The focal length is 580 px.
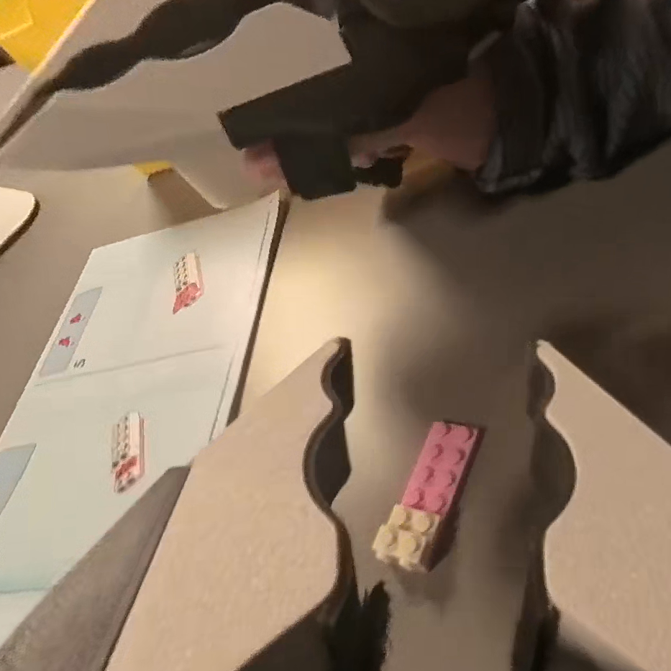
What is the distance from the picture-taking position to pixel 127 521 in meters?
0.087

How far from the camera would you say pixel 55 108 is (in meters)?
0.181

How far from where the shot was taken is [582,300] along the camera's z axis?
0.645ft

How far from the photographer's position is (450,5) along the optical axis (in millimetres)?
171

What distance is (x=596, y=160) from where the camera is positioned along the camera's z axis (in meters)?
0.225

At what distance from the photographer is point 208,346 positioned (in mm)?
273

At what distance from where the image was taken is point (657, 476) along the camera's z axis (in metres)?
0.081

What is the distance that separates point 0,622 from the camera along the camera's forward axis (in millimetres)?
204

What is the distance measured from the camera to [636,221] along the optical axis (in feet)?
0.681
